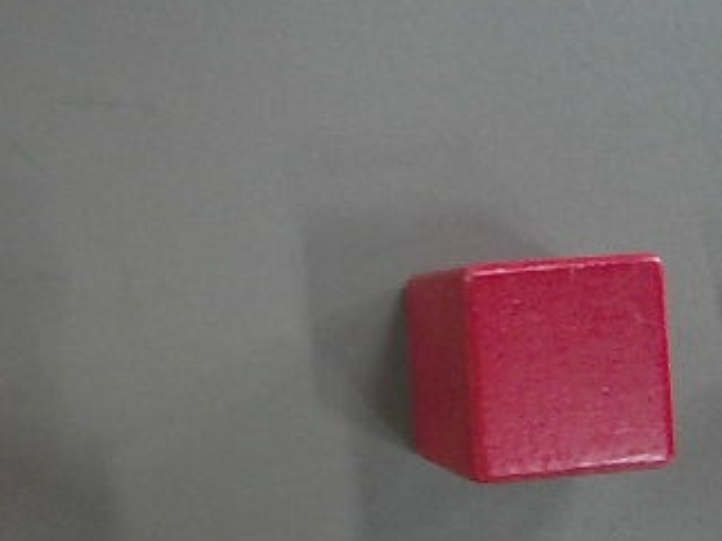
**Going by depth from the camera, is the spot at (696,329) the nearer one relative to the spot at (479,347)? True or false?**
False.

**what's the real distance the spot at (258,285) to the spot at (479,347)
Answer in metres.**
0.069

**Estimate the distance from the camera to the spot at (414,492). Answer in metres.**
0.279

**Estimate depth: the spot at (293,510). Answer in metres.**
0.272

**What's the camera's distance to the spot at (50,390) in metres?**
0.260

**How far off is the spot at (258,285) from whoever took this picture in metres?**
0.273

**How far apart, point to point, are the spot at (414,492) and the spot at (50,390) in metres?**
0.100

